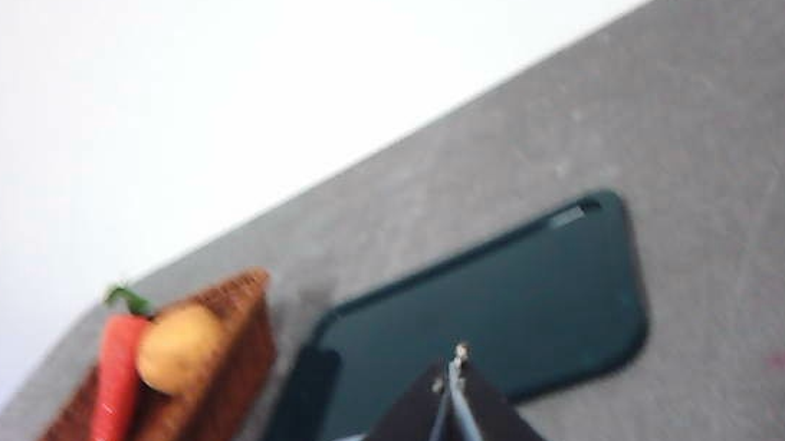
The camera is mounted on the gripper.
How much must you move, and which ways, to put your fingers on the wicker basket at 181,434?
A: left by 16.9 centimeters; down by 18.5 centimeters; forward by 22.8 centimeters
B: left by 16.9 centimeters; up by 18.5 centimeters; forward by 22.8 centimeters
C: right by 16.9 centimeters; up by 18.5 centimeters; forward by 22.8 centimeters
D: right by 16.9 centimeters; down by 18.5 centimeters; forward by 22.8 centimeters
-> A
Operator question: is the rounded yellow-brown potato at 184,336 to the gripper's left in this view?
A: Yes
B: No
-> A
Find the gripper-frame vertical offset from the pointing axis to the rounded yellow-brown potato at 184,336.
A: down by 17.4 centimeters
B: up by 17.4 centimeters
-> A
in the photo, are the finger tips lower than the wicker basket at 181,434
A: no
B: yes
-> A
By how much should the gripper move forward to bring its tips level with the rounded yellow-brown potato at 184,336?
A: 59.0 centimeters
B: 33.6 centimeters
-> B
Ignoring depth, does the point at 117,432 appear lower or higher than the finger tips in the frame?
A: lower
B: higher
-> A
